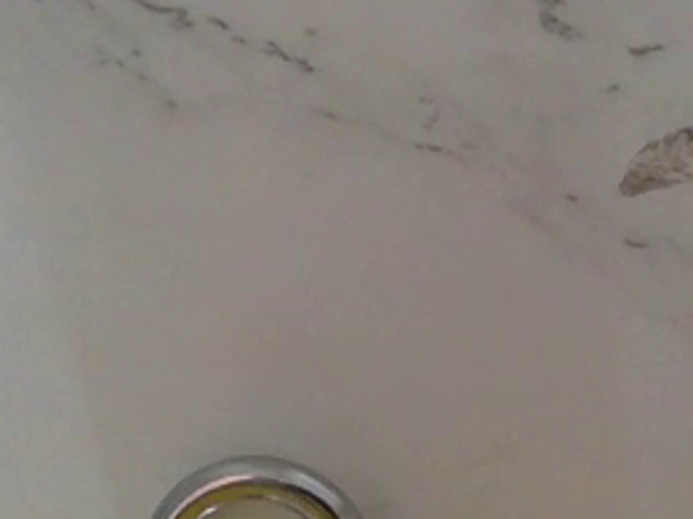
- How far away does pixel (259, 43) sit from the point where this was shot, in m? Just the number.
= 0.088
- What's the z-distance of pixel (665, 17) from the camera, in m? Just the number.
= 0.085
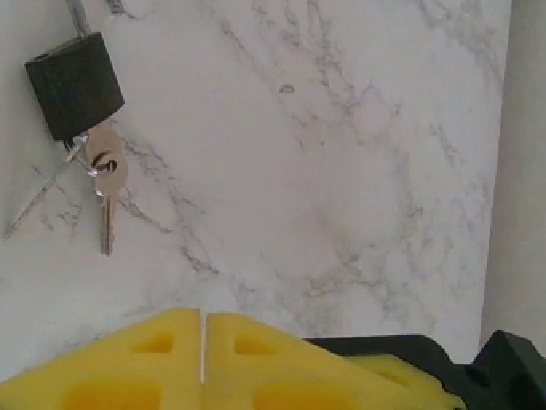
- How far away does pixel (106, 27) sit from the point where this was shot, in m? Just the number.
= 0.223
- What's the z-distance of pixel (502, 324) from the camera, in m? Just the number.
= 0.695
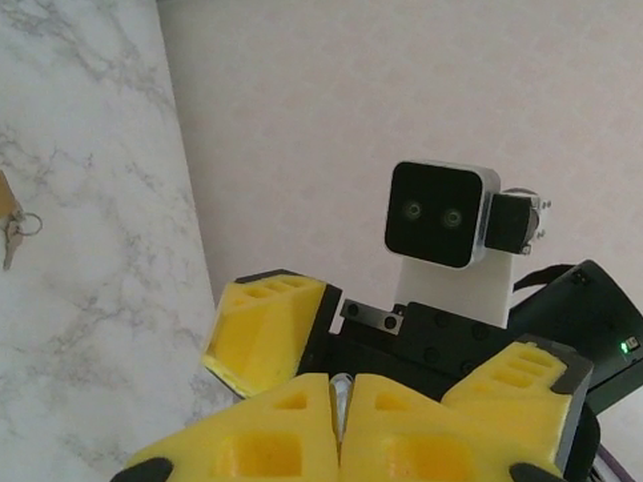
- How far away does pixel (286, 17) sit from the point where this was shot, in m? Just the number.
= 0.761
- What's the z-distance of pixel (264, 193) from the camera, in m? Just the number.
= 0.749
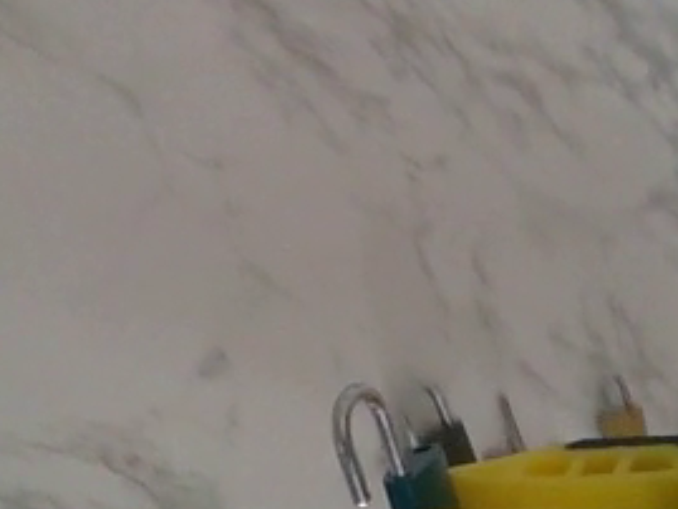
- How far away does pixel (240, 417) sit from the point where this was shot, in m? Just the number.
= 0.341
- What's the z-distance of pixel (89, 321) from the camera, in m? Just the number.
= 0.307
